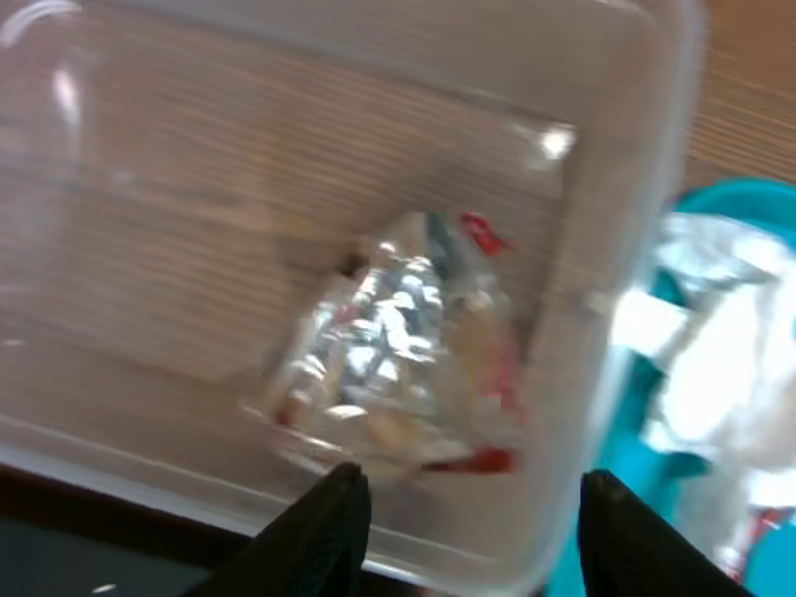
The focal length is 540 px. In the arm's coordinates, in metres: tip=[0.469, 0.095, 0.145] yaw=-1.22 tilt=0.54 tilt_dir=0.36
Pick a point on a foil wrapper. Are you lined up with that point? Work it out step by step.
Foil wrapper: at (387, 398)
Going straight down, the gripper lands at: (473, 405)
Gap right in the picture ≈ -0.035 m
Gap up in the picture ≈ 0.003 m
Picture right, in the arm's axes = (cos(yaw), sin(yaw)) = (cos(-1.22), sin(-1.22)) = (0.344, -0.939)
Picture up, in the arm's axes = (-sin(yaw), cos(yaw)) = (0.939, 0.344)
Move = gap right × picture right + gap up × picture up = -0.035 × (0.344, -0.939) + 0.003 × (0.939, 0.344) = (-0.009, 0.034) m
Target = tip + move = (0.469, 0.095) + (-0.009, 0.034) = (0.460, 0.129) m
Length of the move = √((-0.009)² + 0.034²) = 0.035 m
Lined up (within 0.02 m)? 0.035 ≥ 0.02, so no
